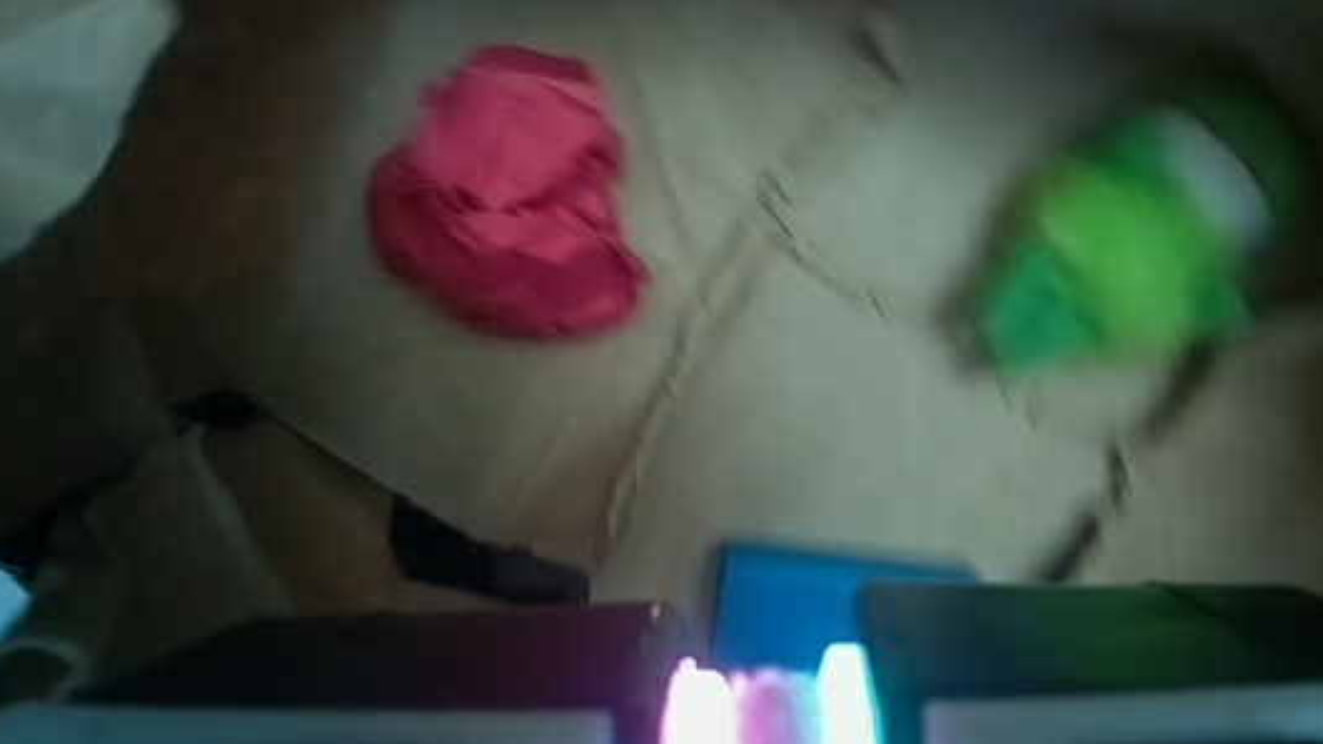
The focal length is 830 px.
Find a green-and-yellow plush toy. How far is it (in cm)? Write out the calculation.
Location: (1114, 245)
Opposite edges: (956, 294), (1300, 179)
Size in the image = sqrt((1300 - 956)**2 + (294 - 179)**2) = 363 px
True size ~ 7.2 cm
Depth = focal length * true size / size in the image = 830 * 7.2 / 363 = 16.5 cm
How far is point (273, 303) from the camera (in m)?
0.181
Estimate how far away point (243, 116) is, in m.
0.159
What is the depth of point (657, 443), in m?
0.195
